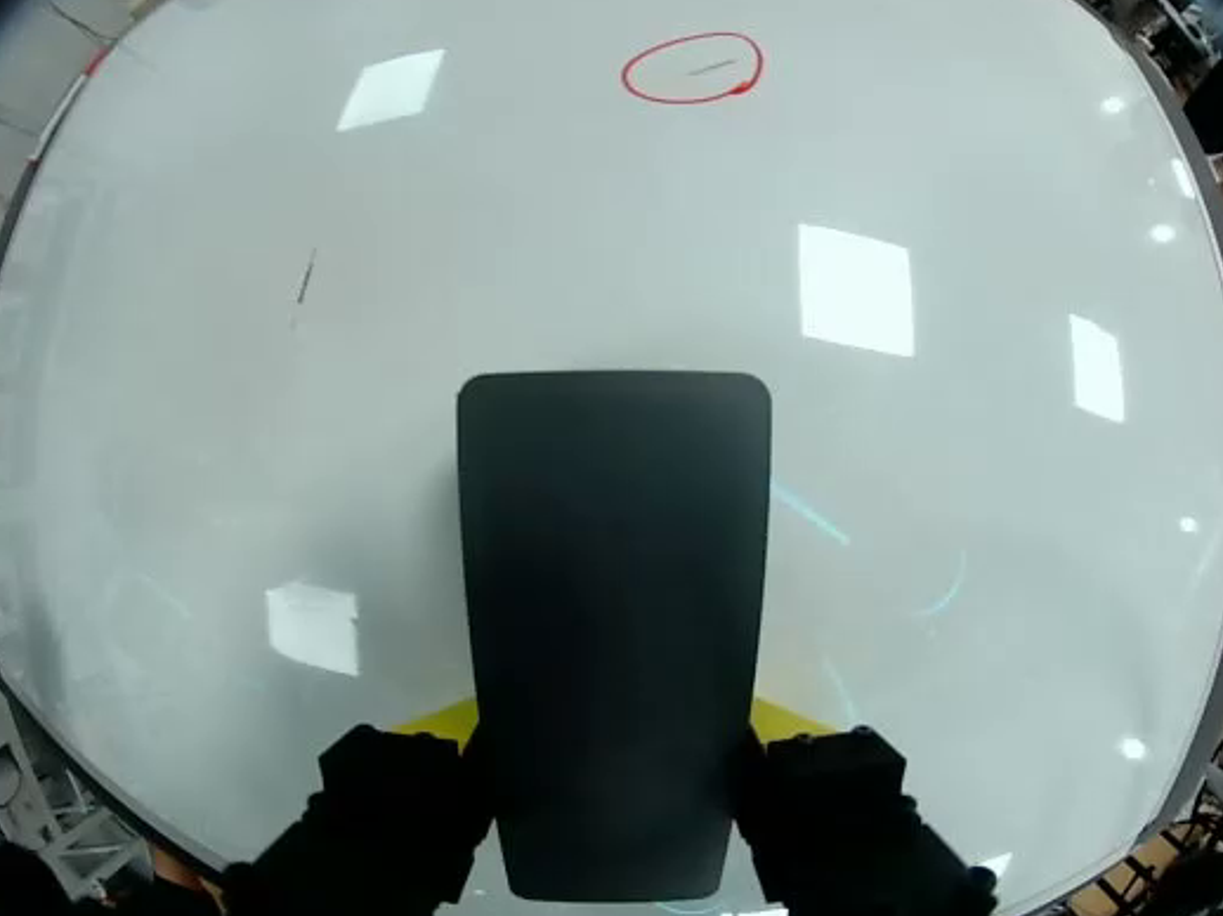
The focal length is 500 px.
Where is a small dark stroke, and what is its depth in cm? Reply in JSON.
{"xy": [308, 279], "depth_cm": 10.8}
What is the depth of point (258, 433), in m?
0.113
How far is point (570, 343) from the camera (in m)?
0.106
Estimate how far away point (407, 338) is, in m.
0.108
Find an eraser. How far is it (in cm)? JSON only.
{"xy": [612, 560], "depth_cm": 7.7}
